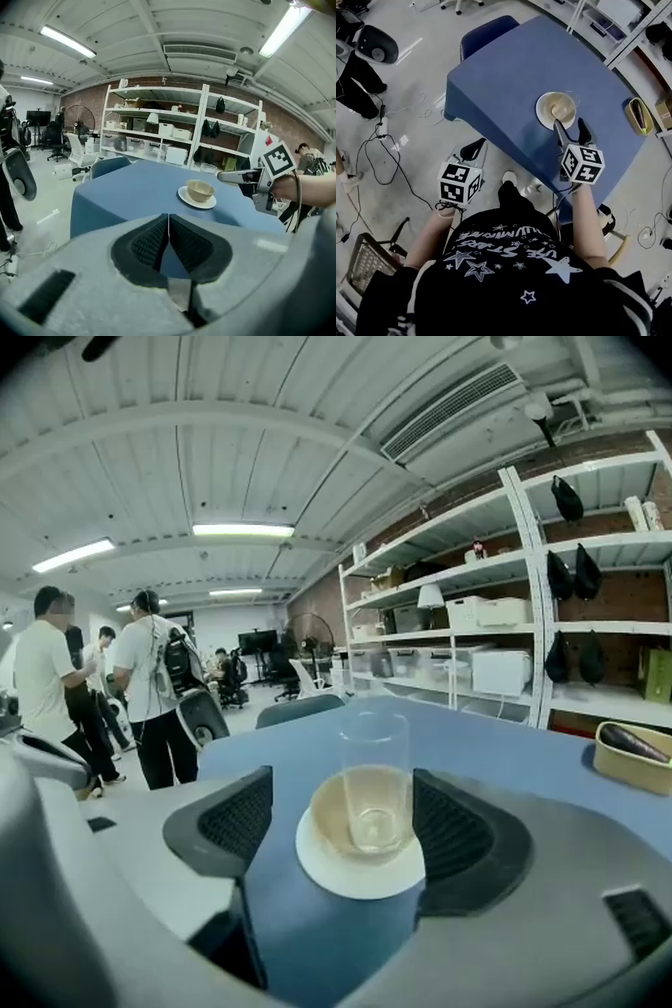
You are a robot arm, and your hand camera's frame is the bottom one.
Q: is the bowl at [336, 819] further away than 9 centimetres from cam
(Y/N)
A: Y
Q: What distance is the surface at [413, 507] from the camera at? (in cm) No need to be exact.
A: It's about 182 centimetres away.
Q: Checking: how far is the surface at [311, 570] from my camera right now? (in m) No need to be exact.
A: About 4.27 metres from the camera.
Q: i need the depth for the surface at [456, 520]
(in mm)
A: I'd estimate 1099 millimetres.
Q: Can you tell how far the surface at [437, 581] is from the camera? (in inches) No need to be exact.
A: The camera is 51 inches from the surface at [437, 581].
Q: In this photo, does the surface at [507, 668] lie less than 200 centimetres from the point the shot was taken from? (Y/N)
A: Y
